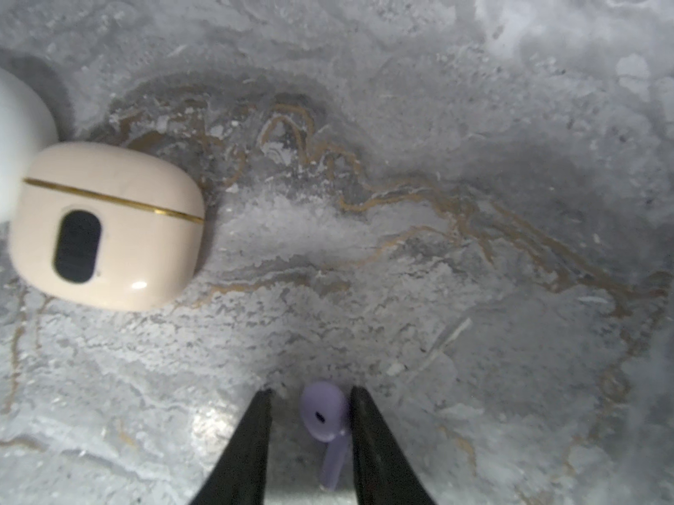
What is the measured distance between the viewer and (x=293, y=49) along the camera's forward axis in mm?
100

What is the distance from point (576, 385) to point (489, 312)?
0.123 feet

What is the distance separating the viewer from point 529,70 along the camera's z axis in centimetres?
10.7

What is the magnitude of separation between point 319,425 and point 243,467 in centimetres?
3.8

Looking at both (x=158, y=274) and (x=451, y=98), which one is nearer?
(x=158, y=274)

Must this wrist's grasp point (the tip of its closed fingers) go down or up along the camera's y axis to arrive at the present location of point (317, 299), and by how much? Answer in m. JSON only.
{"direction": "up", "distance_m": 0.033}

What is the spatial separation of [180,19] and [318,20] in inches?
1.99

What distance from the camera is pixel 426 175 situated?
10.3cm

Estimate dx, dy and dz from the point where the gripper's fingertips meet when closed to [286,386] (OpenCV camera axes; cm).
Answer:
(-0.8, -0.5, 0.3)

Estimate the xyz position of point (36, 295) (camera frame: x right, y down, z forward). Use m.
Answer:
(-0.108, 0.015, 0.091)

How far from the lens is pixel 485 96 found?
0.105 meters

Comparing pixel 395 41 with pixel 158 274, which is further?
pixel 395 41

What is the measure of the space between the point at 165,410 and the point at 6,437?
0.188ft

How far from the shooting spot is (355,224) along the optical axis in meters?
0.101

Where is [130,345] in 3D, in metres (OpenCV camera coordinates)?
(-0.073, 0.031, 0.094)

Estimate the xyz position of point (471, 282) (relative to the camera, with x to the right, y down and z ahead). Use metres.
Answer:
(0.046, 0.010, 0.104)

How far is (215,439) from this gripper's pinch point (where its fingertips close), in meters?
0.034

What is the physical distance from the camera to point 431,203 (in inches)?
4.06

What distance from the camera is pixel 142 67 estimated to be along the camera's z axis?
3.73 inches

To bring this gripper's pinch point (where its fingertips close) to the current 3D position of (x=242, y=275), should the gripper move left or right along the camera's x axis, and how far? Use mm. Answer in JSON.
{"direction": "left", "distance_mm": 23}

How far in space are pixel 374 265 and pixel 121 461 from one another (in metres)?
0.109

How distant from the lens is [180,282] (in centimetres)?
8.3

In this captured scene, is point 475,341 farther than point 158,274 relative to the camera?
Yes

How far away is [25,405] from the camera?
0.296ft
